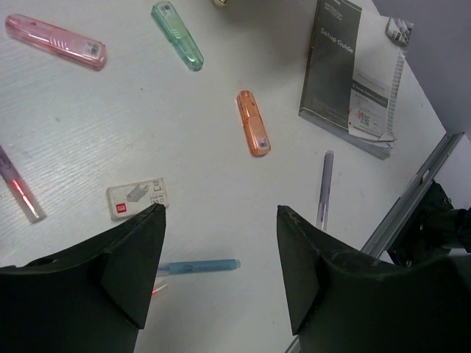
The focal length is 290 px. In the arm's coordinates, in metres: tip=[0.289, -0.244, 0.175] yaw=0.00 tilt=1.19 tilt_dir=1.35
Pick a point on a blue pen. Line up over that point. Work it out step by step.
Blue pen: at (165, 268)
Spot straight below the gripper: (147, 231)
Gap right in the image: about 0.020 m
Gap up in the image: about -0.037 m
Image right, in the arm's axes = (cos(yaw), sin(yaw)) = (cos(0.00), sin(0.00)) = (1.000, 0.000)
Image up, in the arm's axes = (-sin(yaw), cos(yaw)) = (0.000, 1.000)
Move = gap right * image right + gap up * image up = 0.020 * (1.000, 0.000) + (-0.037) * (0.000, 1.000) = (0.020, -0.037) m
New position = tip + move = (0.289, -0.244) + (0.020, -0.037) = (0.309, -0.281) m
Length of the move = sqrt(0.020^2 + (-0.037)^2) = 0.042 m
Lined up before the move (within 0.02 m)? 0.042 >= 0.02, so no
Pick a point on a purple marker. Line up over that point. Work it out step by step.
Purple marker: at (18, 187)
Spot straight below the gripper: (147, 231)
Gap right in the image: about -0.113 m
Gap up in the image: about 0.032 m
Image right, in the arm's axes = (cos(yaw), sin(yaw)) = (cos(0.00), sin(0.00)) = (1.000, 0.000)
Image up, in the arm's axes = (-sin(yaw), cos(yaw)) = (0.000, 1.000)
Move = gap right * image right + gap up * image up = -0.113 * (1.000, 0.000) + 0.032 * (0.000, 1.000) = (-0.113, 0.032) m
New position = tip + move = (0.289, -0.244) + (-0.113, 0.032) = (0.176, -0.212) m
Length of the move = sqrt((-0.113)^2 + 0.032^2) = 0.117 m
Lined up before the move (within 0.02 m)? 0.117 >= 0.02, so no
